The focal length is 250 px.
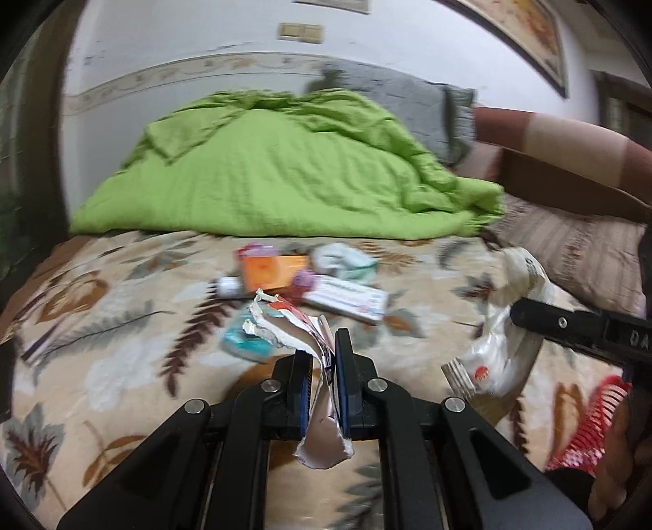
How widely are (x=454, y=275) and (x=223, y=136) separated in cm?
64.2

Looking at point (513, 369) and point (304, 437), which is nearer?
point (304, 437)

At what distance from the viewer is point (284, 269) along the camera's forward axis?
1.118ft

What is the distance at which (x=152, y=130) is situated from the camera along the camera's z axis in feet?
1.687

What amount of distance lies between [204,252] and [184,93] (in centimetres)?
72.4

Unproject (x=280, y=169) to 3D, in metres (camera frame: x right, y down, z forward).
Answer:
(-0.110, -0.256, 0.586)

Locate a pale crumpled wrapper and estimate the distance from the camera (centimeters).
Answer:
(342,261), 36.8 centimeters

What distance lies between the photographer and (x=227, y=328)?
0.282m

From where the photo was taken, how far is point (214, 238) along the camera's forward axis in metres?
0.502

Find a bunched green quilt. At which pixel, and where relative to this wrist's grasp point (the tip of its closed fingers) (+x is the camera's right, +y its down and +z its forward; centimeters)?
(285, 171), offset (-9.8, -28.6, 45.8)

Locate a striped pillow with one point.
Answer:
(570,252)

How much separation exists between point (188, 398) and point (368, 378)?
0.619 ft

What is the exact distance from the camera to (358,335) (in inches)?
11.55

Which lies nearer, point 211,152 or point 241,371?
point 241,371

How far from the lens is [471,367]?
0.117m

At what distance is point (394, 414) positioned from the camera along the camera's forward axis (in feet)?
0.211

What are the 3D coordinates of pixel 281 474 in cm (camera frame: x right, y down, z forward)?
(-3.2, 15.0, 13.9)

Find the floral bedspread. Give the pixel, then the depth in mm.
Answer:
[122,326], 242 mm

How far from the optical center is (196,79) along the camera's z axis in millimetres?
632

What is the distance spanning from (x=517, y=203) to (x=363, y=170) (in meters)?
0.581

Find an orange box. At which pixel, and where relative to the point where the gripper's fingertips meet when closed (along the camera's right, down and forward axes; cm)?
(268, 271), offset (-7.3, -3.6, 19.3)

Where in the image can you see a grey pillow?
(411, 105)

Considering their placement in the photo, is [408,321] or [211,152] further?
[211,152]
